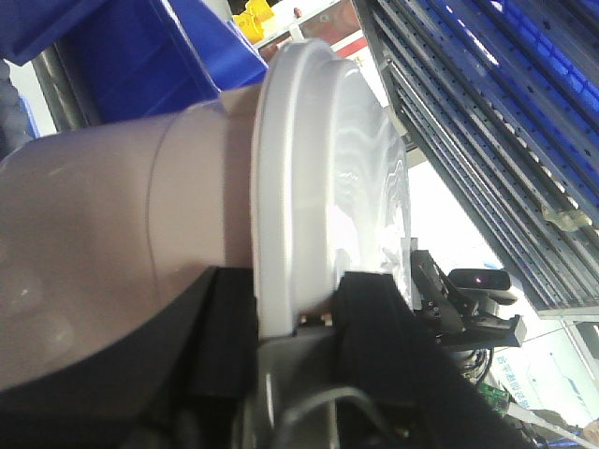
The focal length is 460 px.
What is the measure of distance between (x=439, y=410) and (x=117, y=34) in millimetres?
636

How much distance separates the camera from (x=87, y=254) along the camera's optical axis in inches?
5.54

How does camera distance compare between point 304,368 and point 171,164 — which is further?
point 171,164

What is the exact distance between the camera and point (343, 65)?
13.8cm

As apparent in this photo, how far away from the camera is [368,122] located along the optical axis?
155mm

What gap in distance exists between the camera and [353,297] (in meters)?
0.100

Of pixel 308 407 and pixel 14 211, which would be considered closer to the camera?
pixel 308 407

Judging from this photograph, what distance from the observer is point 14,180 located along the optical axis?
0.157 meters

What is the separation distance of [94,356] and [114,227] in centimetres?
7.0

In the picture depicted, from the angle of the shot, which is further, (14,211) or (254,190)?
(14,211)

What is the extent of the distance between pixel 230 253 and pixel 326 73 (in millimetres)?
58

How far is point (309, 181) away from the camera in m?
0.108

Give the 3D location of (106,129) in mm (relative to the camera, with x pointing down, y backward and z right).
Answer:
(-27, -164, -65)

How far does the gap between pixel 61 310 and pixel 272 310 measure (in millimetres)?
80

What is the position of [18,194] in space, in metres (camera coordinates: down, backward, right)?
(-0.004, -0.153, -0.089)

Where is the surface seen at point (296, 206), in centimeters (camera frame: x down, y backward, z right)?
(0.0, -10.6, 0.2)

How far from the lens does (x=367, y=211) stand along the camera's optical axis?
5.98 inches

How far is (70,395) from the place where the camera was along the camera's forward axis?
6.1cm

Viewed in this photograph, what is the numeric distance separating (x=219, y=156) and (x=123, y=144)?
0.125 feet

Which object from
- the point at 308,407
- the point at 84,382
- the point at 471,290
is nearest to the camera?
the point at 84,382

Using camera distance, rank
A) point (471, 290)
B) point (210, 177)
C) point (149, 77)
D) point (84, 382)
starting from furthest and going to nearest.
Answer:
point (149, 77)
point (471, 290)
point (210, 177)
point (84, 382)

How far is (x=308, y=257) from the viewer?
104mm

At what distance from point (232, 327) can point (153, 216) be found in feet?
0.184
